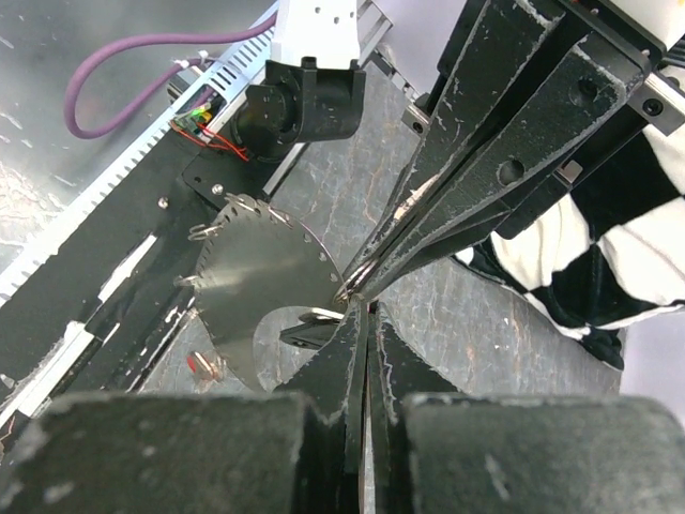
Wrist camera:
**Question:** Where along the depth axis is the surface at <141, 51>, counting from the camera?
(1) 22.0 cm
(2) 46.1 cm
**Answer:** (2) 46.1 cm

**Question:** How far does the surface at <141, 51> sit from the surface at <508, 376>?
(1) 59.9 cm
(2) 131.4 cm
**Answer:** (1) 59.9 cm

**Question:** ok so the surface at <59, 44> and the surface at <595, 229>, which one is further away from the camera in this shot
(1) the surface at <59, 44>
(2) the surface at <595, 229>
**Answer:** (2) the surface at <595, 229>

